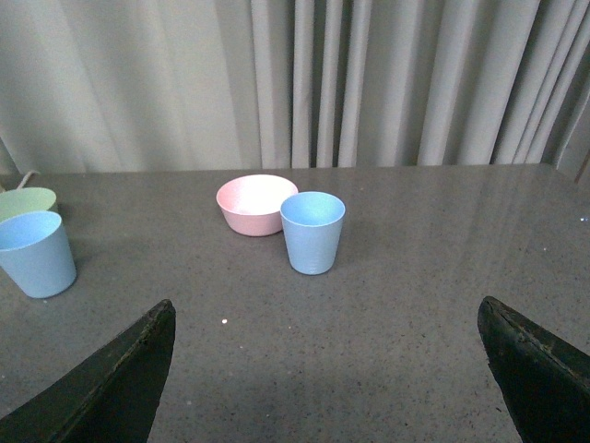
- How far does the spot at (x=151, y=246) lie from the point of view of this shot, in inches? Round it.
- The depth of the spot at (x=151, y=246) is 20 in.
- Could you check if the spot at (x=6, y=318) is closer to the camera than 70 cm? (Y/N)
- Y
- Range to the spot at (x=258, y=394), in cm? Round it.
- Seen from the camera, the spot at (x=258, y=394) lies at a depth of 33 cm.
